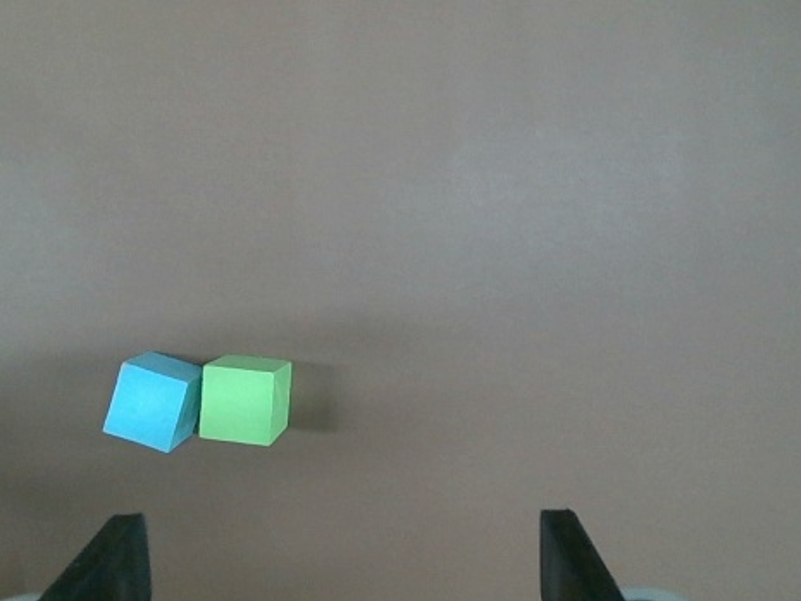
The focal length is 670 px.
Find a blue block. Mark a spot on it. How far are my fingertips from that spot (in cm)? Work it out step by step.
Where the fingertips would meet: pixel (345, 520), depth ≈ 16.4 cm
Blue block: pixel (157, 391), depth ≈ 54.0 cm
Forward = object depth - fingertip depth = 54.0 - 16.4 = 37.6 cm
Right of the fingertips ≈ -17.8 cm
Down from the fingertips ≈ 3.2 cm
Total distance = √(forward² + right² + down²) = √(37.6² + (-17.8)² + 3.2²) = 41.7 cm
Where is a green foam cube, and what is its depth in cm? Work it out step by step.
Pixel: (245, 388)
Edge pixels: (202, 396), (288, 403)
Apparent size = √((288 - 202)² + (403 - 396)²) = 86 px
Actual size ≈ 7.1 cm
Depth = focal length · actual size / apparent size = 670 · 7.1 / 86 = 55.3 cm
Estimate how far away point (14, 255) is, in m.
0.61
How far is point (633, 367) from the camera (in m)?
0.58
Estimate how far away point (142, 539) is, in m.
0.15
